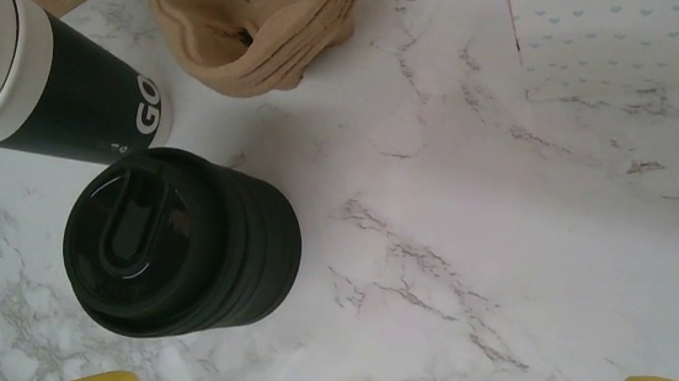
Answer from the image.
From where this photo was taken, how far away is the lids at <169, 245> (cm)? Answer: Looks like 21.0 cm.
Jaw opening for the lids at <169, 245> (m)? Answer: 0.076 m
